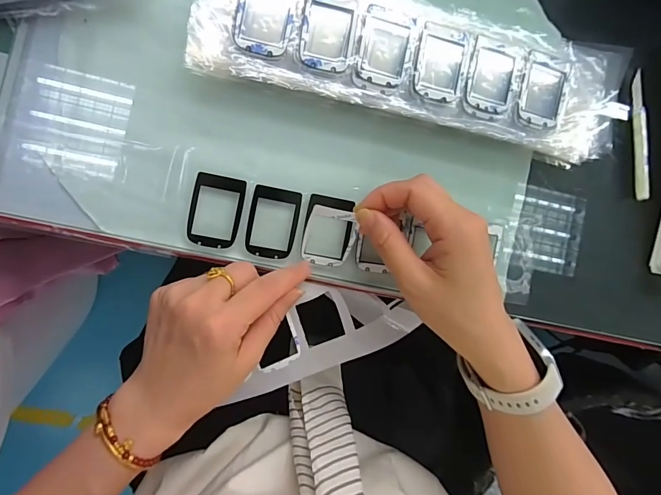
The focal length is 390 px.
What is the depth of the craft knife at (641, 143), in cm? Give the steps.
Opposite edges: (637, 69), (642, 201)
True span across the view ≈ 11.4 cm
Apparent span = √((642 − 637)² + (201 − 69)²) = 132 px
Distance from the camera = focal length × true span / apparent span = 390 × 11.4 / 132 = 33.7 cm
